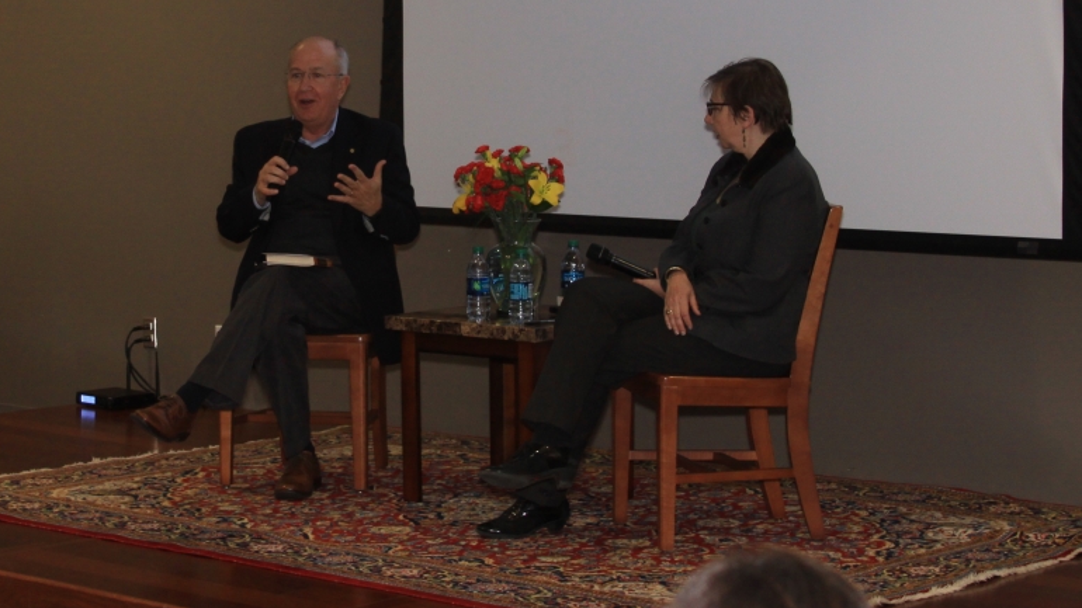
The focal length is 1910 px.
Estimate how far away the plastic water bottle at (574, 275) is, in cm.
516.4
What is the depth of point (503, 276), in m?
5.094
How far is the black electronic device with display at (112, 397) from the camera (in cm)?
673.4
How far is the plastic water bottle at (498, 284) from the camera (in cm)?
514.5
